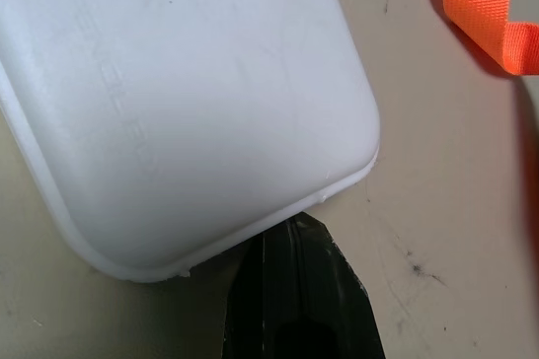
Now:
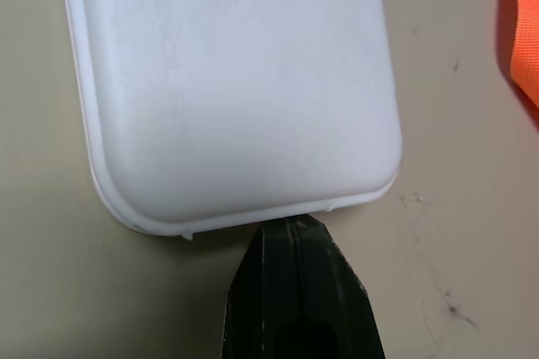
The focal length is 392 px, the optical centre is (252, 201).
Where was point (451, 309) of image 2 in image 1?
[415, 268]
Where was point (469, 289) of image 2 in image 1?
[431, 244]
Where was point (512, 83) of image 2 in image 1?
[448, 21]
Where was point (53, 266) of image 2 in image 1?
out of view
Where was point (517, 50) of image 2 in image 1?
out of view
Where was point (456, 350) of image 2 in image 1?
[426, 310]
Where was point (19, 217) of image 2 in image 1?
out of view
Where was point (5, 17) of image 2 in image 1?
out of view
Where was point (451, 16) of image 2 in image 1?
out of view
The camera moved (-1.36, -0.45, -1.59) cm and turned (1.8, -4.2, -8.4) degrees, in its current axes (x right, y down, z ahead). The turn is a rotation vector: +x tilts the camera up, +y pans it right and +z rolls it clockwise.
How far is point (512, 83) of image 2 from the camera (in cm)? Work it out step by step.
Same point in image 1: (448, 21)
Lens distortion: small
Without the rotation = (448, 21) rotated by (-1.8, 4.2, 8.4) degrees = (507, 62)
Parallax in y = 62 - 83 = -21 px
Pixels from centre = 62 - 201 = -139 px
Depth = (focal length * move down - pixels from centre * move ahead) / parallax = (392 * (-0.45) - (-139) * (-1.59)) / (-21) = (-176.4 - 221.01) / (-21) = -397.41 / (-21) = 18.9 cm
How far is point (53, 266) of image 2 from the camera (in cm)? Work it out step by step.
Same point in image 1: out of view, so can't triangulate
Depth ~ 10.1 cm
